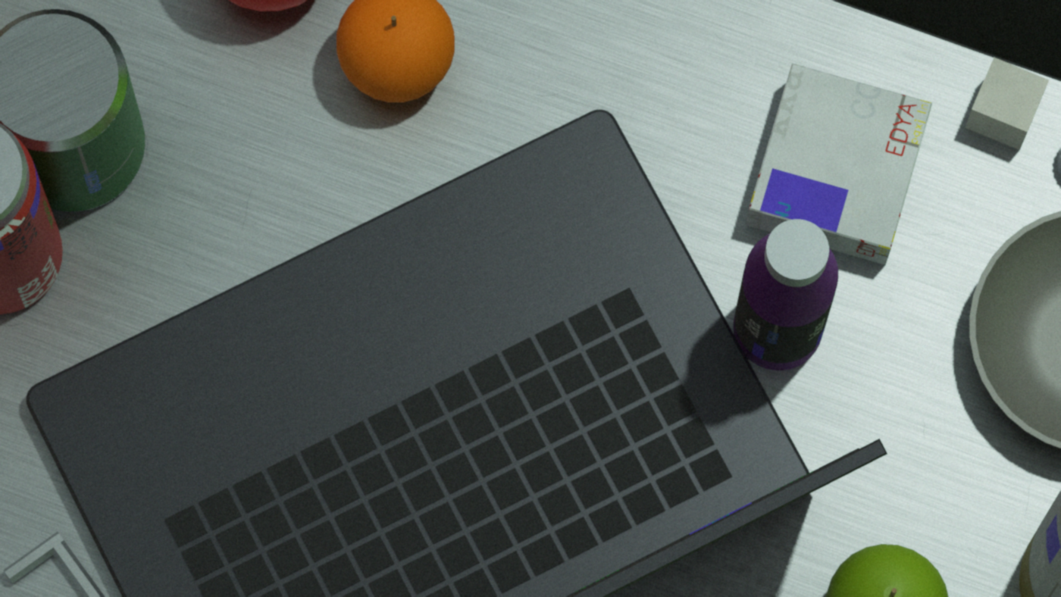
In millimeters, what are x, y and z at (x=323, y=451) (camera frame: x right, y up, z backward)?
(-104, -77, -2020)

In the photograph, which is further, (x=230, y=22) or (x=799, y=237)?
(x=230, y=22)

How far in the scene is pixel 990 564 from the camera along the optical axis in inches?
79.51

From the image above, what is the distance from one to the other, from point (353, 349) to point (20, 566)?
0.654ft

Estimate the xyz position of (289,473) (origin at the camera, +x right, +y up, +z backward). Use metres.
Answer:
(-0.121, -0.088, -2.016)

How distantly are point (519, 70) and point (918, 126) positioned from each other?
210mm

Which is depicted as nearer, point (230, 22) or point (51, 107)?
point (51, 107)

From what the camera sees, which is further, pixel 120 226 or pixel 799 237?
pixel 120 226

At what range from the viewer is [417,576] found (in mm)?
2003

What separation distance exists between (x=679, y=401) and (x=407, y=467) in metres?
0.141

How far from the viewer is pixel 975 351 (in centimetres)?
202.0

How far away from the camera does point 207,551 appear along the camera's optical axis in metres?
2.005

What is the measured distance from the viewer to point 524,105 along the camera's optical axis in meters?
2.083

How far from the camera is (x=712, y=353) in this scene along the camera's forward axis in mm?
2036

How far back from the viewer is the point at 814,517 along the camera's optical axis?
202.5 cm

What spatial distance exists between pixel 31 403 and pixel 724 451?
0.350 metres

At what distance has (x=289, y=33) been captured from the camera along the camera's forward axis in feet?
6.867
